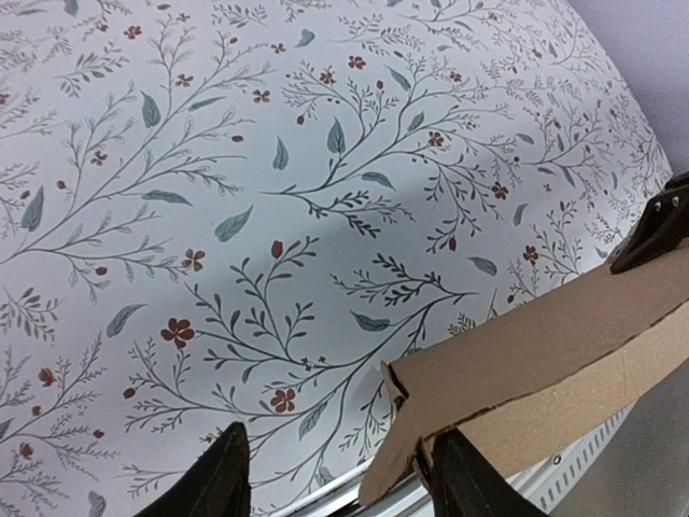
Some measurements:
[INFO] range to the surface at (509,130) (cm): 32.5
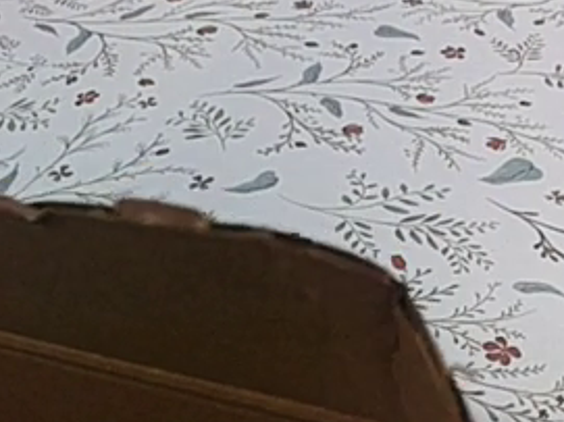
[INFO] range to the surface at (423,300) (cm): 29.0
